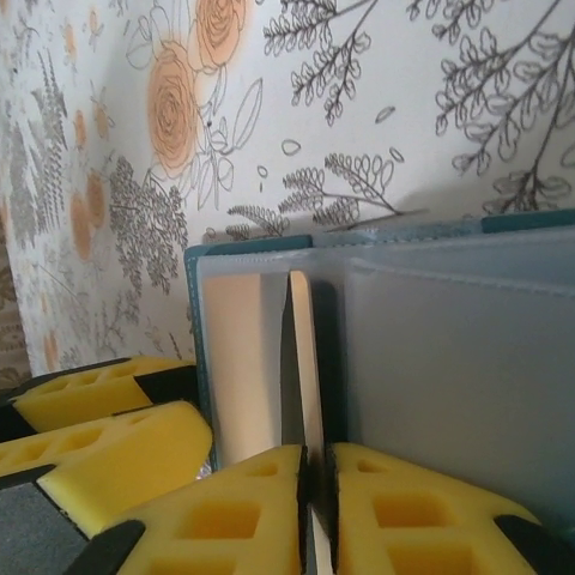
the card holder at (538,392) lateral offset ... right: 2.9 centimeters
